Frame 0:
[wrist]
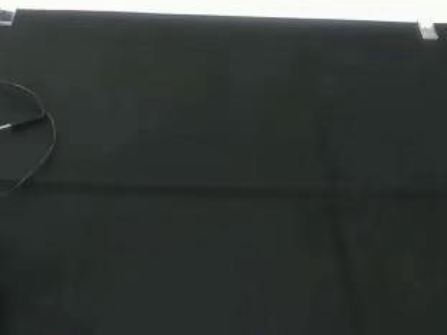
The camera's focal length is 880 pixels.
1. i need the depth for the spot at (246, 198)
31.5 inches
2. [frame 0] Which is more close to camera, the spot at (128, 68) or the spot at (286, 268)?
The spot at (286, 268)
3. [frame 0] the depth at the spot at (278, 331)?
26.3 inches
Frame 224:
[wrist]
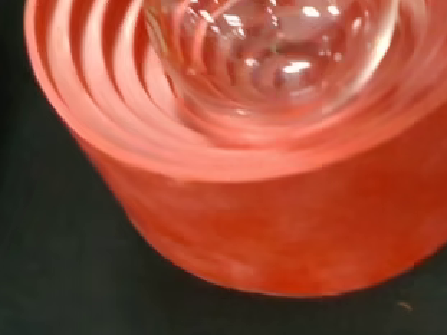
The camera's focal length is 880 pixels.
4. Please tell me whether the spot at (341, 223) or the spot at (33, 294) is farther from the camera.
The spot at (33, 294)
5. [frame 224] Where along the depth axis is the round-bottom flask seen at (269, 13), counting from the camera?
6.5 inches
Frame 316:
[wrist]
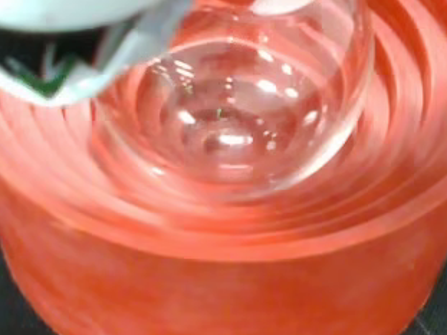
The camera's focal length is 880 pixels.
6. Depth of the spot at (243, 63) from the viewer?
5.8 inches
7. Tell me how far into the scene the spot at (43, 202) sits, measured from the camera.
4.9 inches
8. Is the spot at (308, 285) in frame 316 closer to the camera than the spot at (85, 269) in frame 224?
Yes
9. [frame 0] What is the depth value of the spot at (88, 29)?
40.7 inches
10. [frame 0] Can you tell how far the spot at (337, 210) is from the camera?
31.1 inches
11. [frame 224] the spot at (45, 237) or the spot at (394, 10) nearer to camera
The spot at (394, 10)
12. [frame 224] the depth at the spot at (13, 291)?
7.8 inches
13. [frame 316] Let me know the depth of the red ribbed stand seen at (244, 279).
4.8 inches
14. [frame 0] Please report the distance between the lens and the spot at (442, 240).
30.2 inches
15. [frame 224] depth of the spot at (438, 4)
6.6 inches
